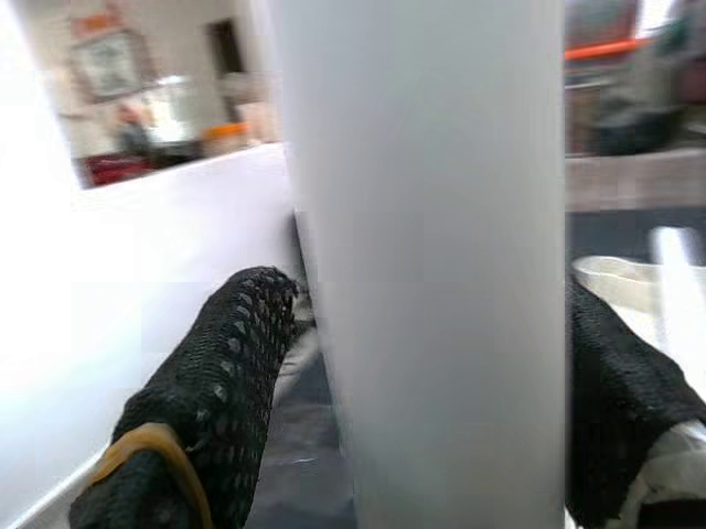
Give me the depth of the tube at (x=430, y=266). Measure in meters. Format: JSON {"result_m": 0.056}
Give me the depth of the surface at (x=573, y=483). Measure in meters. Format: JSON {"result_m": 0.066}
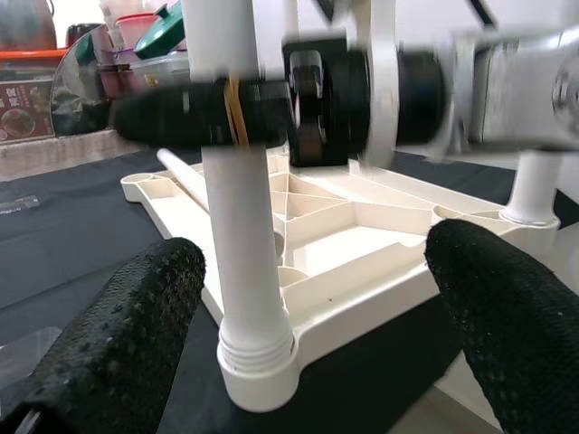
Give me the depth of the surface at (x=473, y=294). Measure in meters. Format: JSON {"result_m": 0.078}
Give me the depth of the leg at (x=240, y=234). Measure in meters. Format: JSON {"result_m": 0.213}
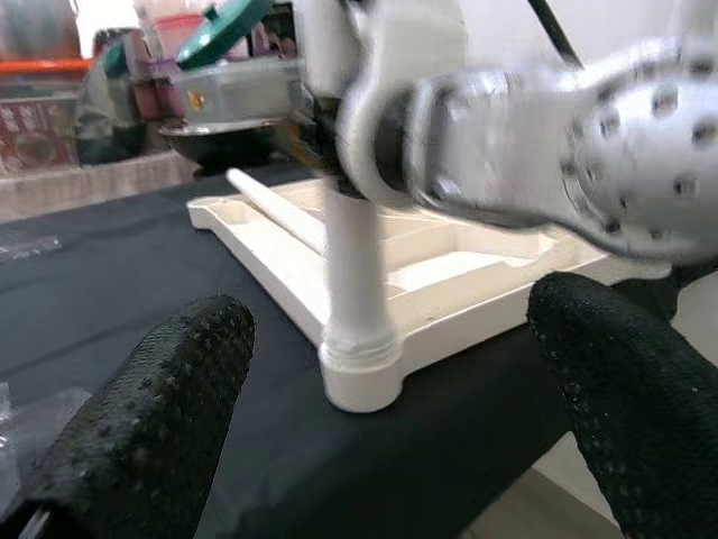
Give me the depth of the surface at (x=18, y=48). Measure in meters. Format: JSON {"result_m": 1.127}
Give me the depth of the surface at (x=452, y=350). Measure in meters. Format: JSON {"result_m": 0.333}
